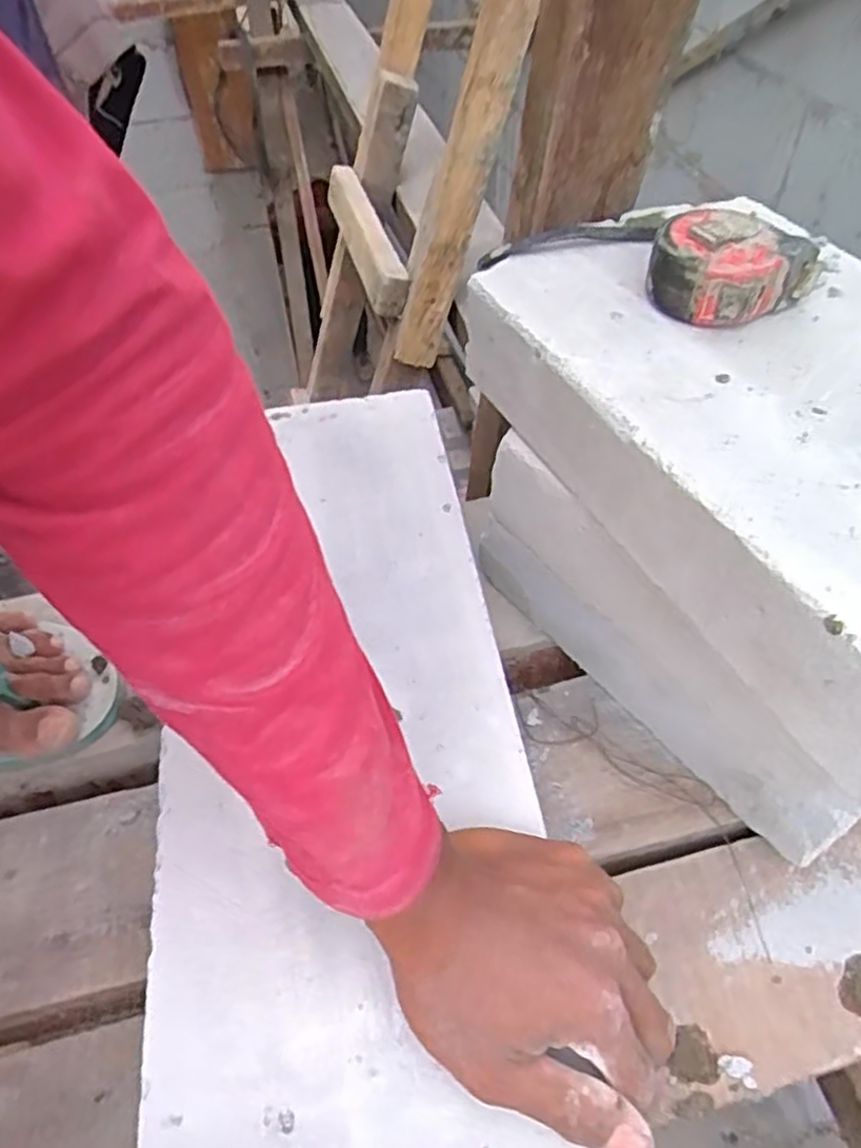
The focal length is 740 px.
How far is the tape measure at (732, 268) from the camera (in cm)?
39.0
